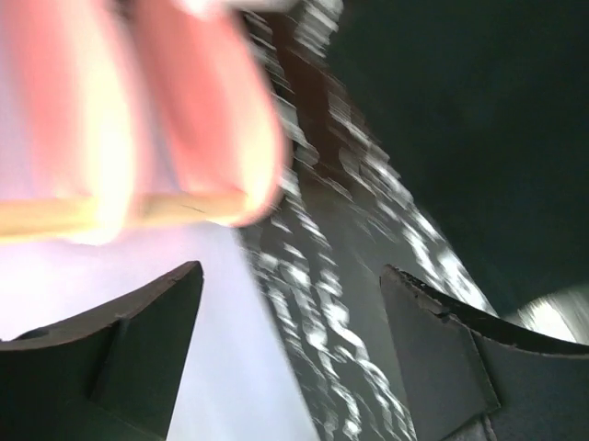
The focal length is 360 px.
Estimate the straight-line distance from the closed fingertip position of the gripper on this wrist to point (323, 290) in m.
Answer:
0.251

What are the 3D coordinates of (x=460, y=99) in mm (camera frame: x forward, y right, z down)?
(283, 131, -99)

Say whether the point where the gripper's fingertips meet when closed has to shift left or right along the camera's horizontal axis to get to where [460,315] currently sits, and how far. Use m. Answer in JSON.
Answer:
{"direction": "right", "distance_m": 0.043}

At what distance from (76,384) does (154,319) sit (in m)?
0.034

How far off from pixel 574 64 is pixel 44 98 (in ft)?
1.322

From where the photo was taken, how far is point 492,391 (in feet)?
0.216

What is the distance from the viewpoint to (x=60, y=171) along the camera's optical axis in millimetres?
283

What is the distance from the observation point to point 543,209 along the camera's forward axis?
0.258 metres

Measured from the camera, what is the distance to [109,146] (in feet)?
0.810

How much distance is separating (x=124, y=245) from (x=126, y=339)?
0.355 metres

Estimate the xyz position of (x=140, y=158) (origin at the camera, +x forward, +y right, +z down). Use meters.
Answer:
(0.279, -0.122, -0.051)

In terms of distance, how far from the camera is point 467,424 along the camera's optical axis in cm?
7.6

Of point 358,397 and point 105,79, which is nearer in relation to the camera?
point 105,79

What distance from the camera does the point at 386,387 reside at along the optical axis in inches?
14.17

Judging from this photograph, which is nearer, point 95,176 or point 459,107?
point 95,176

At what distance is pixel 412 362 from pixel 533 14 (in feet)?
0.878

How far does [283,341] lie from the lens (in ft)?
1.442

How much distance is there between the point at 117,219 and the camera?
0.921ft

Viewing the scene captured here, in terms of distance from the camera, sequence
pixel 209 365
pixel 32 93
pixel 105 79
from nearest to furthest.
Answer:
pixel 105 79, pixel 32 93, pixel 209 365

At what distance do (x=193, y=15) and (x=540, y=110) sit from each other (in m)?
0.373

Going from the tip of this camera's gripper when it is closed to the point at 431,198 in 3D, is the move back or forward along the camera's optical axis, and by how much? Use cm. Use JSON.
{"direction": "forward", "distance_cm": 15.8}

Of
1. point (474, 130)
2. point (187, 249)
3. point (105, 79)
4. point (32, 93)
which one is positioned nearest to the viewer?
point (105, 79)

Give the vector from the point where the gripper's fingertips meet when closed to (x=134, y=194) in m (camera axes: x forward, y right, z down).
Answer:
(0.141, -0.129, -0.043)

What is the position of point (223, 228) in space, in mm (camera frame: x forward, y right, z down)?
(484, -98, 6)

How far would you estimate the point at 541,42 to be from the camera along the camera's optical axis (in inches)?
9.71

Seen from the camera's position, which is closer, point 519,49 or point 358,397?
point 519,49

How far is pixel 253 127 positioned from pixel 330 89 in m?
0.092
